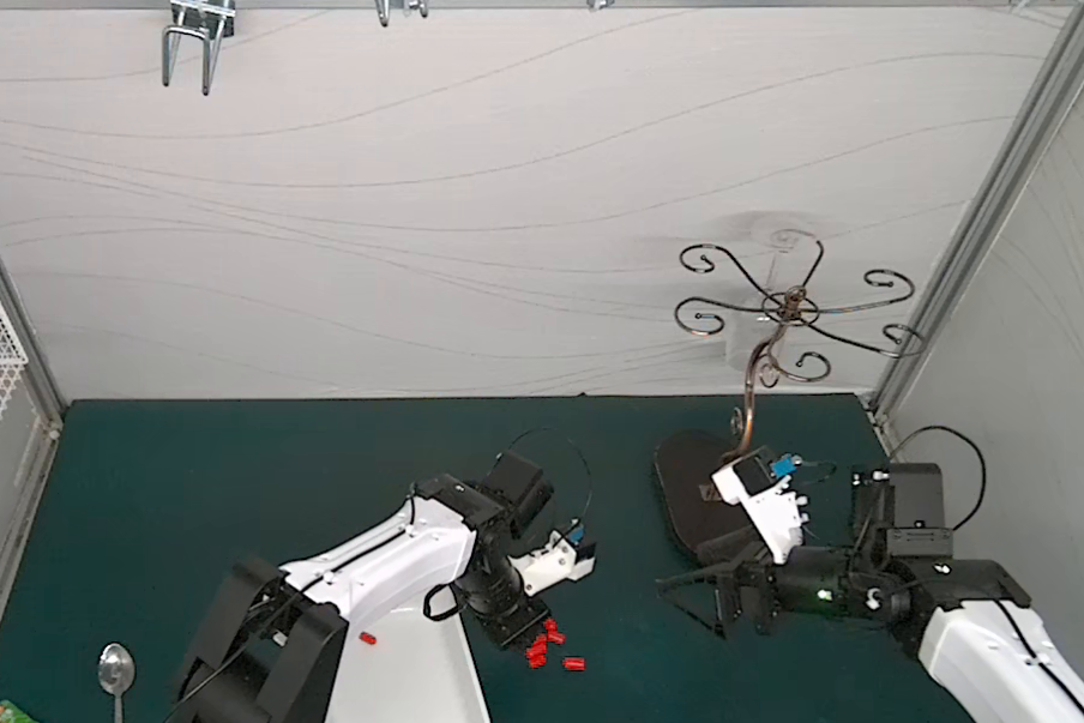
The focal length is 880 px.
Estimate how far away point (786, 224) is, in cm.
95.3
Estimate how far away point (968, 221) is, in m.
1.037
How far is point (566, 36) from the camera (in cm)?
87.7
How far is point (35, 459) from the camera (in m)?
1.229
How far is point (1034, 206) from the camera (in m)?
0.977
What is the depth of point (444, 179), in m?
0.989
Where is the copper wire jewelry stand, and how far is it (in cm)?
(792, 317), 88.1 cm
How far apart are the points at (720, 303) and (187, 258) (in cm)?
62.7
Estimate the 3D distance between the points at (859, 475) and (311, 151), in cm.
65.8
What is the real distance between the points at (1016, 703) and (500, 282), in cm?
78.3
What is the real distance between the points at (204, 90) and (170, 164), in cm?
25.1
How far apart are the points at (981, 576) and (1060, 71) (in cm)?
61.8
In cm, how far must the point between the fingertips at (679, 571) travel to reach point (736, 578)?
10.0
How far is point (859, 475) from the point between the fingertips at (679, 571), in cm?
18.7
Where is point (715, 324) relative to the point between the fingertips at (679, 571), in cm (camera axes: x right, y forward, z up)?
4.2, 2.6, 23.6
